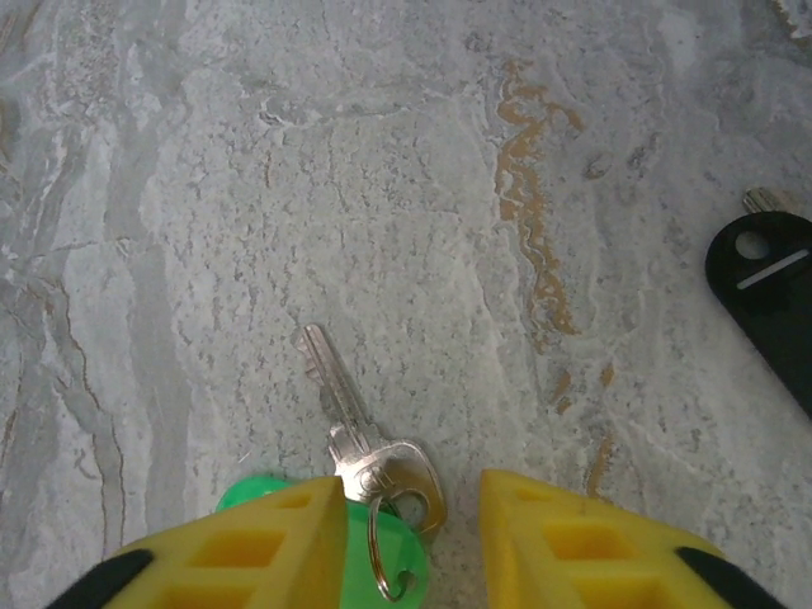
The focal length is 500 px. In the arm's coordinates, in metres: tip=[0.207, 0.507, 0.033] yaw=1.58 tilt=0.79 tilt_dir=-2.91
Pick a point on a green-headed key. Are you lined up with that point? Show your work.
Green-headed key: pixel (340, 393)
Going straight down, the gripper lands at: (423, 490)
Offset right in the picture ≈ -0.019 m
Offset up in the picture ≈ 0.021 m
Picture right, in the arm's axes = (cos(yaw), sin(yaw)) = (cos(1.58), sin(1.58)) = (-0.009, 1.000)
Picture up, in the arm's axes = (-sin(yaw), cos(yaw)) = (-1.000, -0.009)
Move = offset right × picture right + offset up × picture up = -0.019 × (-0.009, 1.000) + 0.021 × (-1.000, -0.009) = (-0.021, -0.019) m
Goal = tip + move = (0.207, 0.507) + (-0.021, -0.019) = (0.186, 0.488) m
Length of the move = √((-0.021)² + (-0.019)²) = 0.028 m
Lined up (within 0.02 m)? 0.028 ≥ 0.02, so no
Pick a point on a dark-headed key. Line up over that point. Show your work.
Dark-headed key: pixel (768, 273)
Going straight down, the gripper lands at: (423, 490)
Offset right in the picture ≈ 0.070 m
Offset up in the picture ≈ 0.039 m
Picture right, in the arm's axes = (cos(yaw), sin(yaw)) = (cos(1.58), sin(1.58)) = (-0.009, 1.000)
Picture up, in the arm's axes = (-sin(yaw), cos(yaw)) = (-1.000, -0.009)
Move = offset right × picture right + offset up × picture up = 0.070 × (-0.009, 1.000) + 0.039 × (-1.000, -0.009) = (-0.040, 0.070) m
Goal = tip + move = (0.207, 0.507) + (-0.040, 0.070) = (0.167, 0.577) m
Length of the move = √((-0.040)² + 0.070²) = 0.081 m
Lined up before moving (within 0.02 m)? 0.081 ≥ 0.02, so no
